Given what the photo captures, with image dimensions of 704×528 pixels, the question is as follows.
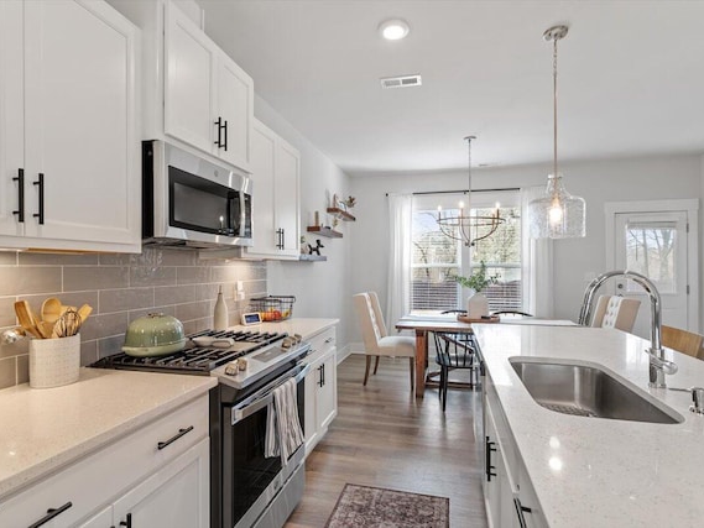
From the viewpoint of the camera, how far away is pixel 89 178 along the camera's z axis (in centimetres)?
135

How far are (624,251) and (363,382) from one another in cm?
372

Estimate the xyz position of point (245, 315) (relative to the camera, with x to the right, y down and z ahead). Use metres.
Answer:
(-0.74, 0.36, 2.77)

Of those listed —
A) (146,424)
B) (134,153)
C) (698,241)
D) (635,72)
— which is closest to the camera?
(146,424)

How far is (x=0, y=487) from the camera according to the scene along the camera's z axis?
2.54 feet

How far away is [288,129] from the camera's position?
3900mm

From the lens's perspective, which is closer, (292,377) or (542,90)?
(292,377)

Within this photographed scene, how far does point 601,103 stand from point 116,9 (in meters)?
3.51

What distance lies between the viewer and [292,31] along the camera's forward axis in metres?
2.34

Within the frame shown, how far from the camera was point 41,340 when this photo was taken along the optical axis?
1.34m

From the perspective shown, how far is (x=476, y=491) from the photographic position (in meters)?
2.32

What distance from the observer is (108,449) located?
1.03 m

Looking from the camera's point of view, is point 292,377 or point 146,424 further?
point 292,377

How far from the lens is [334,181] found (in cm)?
532

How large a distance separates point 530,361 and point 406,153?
3540mm

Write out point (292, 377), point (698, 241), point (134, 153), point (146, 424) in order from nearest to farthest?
point (146, 424), point (134, 153), point (292, 377), point (698, 241)

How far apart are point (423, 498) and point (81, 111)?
2.44m

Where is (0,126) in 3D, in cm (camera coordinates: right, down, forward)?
(-94, -37, 107)

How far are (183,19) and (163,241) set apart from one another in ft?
3.17

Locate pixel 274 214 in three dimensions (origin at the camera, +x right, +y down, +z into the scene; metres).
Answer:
(-0.54, -0.34, 2.77)

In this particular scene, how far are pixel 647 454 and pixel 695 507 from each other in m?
0.19

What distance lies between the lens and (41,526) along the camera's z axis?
2.83 ft

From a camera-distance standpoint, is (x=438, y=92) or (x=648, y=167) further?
(x=648, y=167)
